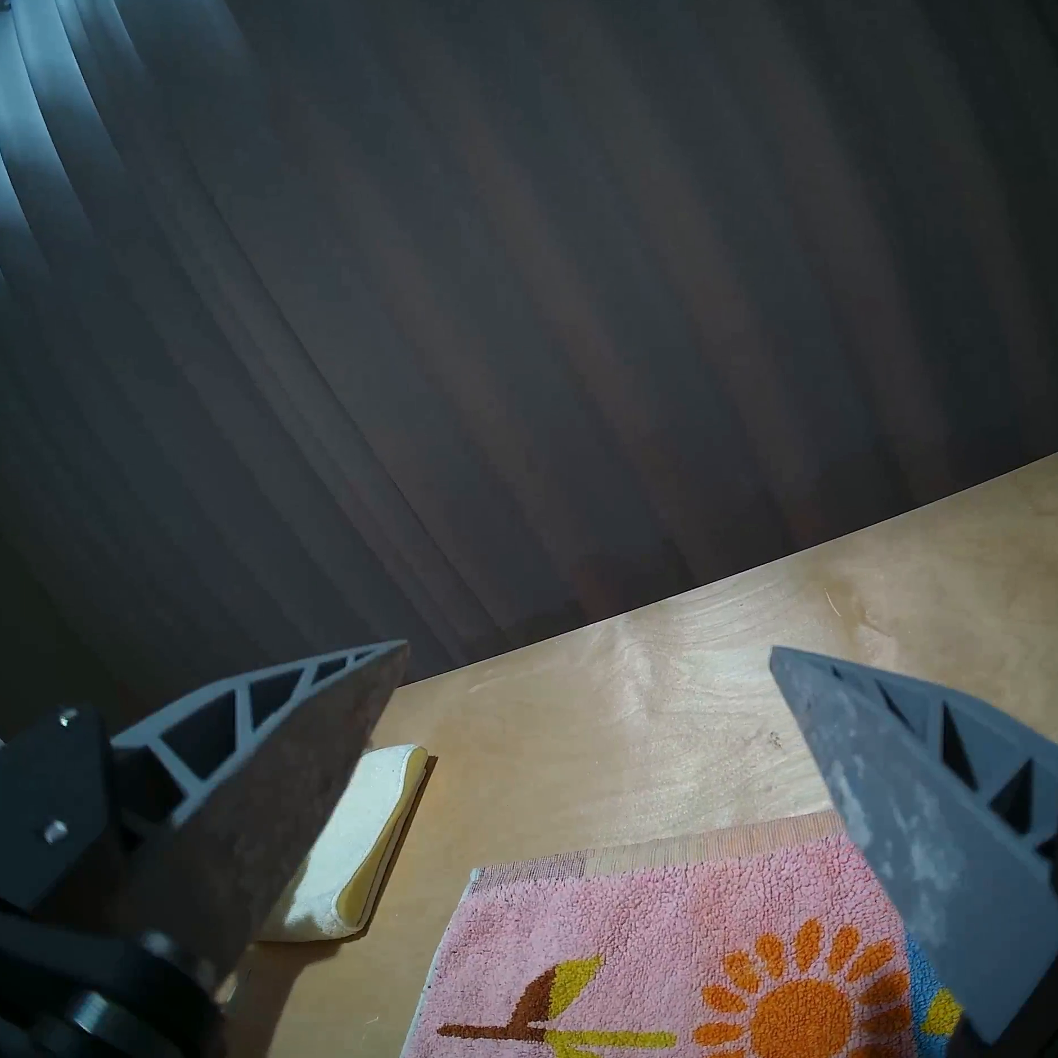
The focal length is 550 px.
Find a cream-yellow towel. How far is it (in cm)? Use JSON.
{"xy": [328, 897], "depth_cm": 37.1}
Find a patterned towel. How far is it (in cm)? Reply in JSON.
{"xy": [758, 939], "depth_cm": 22.8}
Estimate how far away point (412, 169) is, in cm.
86.1
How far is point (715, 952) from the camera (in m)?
0.23
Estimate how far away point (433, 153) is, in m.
0.84
